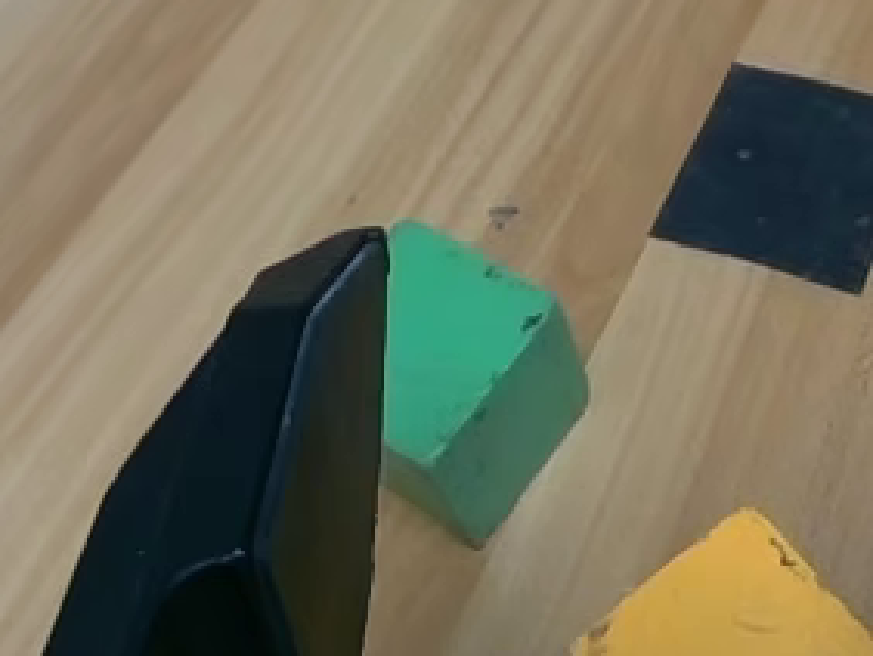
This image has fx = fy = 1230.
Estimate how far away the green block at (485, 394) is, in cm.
24.3
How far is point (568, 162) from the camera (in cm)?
29.9
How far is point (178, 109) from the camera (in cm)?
33.0
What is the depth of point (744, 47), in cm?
31.3
